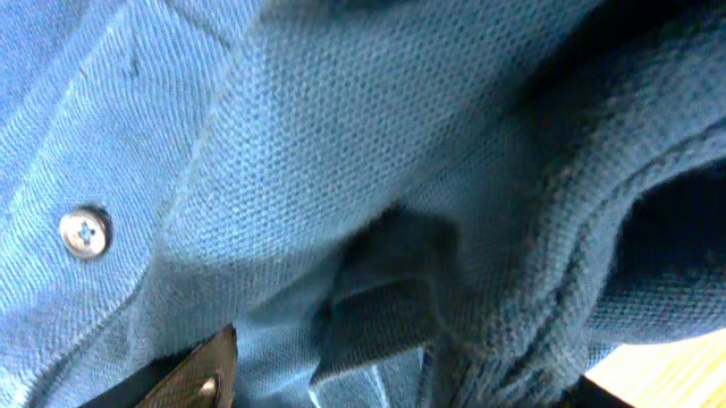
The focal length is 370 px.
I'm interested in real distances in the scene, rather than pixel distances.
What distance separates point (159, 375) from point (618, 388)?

19.3 centimetres

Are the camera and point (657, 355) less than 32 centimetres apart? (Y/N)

Y

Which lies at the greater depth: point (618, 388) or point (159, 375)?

point (618, 388)

